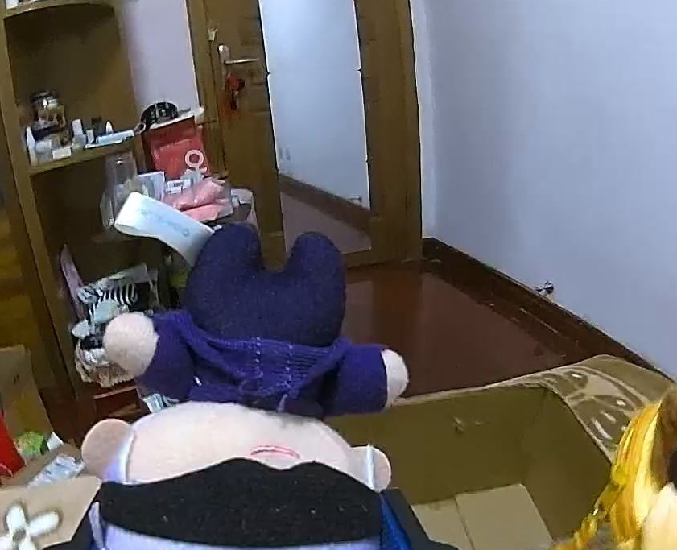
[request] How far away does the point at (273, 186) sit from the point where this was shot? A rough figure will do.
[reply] ~2.0 m
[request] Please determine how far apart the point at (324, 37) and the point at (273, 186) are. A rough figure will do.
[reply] ~0.7 m
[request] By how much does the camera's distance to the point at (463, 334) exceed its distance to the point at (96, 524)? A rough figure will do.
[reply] ~1.6 m
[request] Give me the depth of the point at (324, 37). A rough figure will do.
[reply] ~1.9 m
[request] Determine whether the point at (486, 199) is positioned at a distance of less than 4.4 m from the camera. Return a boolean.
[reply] true
